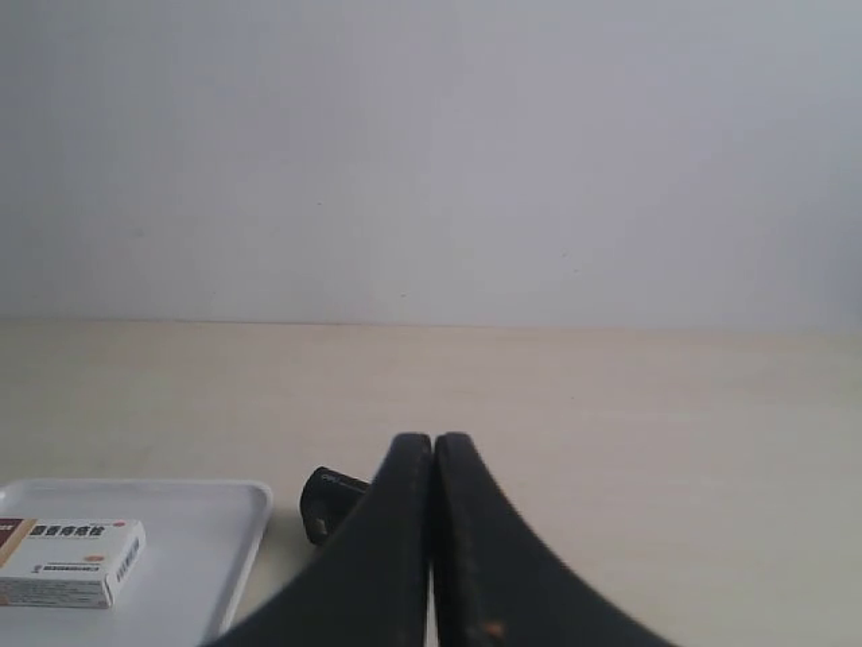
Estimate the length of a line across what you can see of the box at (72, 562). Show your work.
Real span ≈ 6.5 cm
Opposite edges: (72, 519), (72, 607)
Apparent span = 607 - 519 = 88 px
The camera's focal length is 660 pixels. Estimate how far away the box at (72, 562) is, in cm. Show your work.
Distance from the camera = focal length * real span / apparent span = 660 * 6.5 / 88 = 48.8 cm
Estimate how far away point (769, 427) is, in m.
0.648
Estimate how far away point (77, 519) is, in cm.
53.1
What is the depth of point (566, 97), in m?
0.692
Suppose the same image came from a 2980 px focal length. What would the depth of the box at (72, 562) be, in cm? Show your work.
Distance from the camera = focal length * real span / apparent span = 2980 * 6.5 / 88 = 220.1 cm
